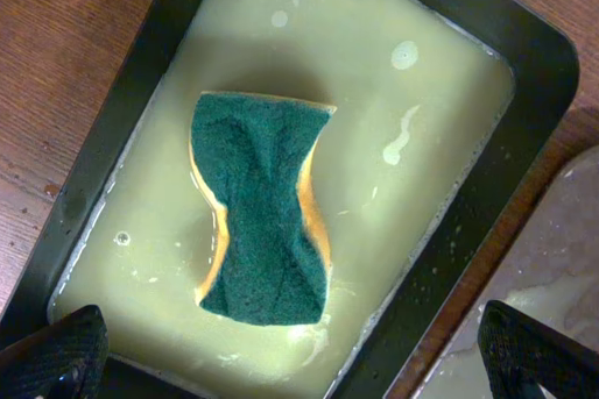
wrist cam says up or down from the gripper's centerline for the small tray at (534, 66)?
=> Up
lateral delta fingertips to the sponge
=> Left by 1.5 centimeters
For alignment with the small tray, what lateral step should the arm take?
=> Right by 12.6 centimeters
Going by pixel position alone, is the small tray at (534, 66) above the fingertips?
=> Yes
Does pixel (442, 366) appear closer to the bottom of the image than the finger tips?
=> Yes
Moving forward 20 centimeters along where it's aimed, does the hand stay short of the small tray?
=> No
